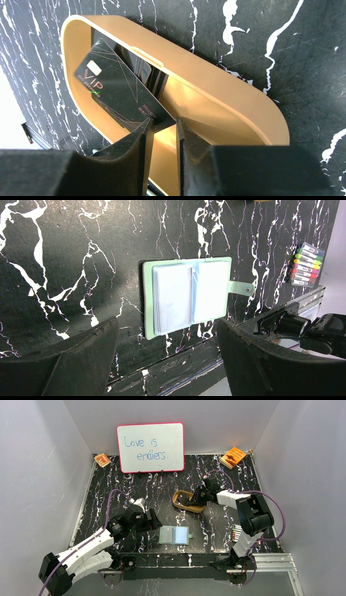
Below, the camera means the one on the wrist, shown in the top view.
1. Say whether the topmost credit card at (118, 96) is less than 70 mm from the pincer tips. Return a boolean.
true
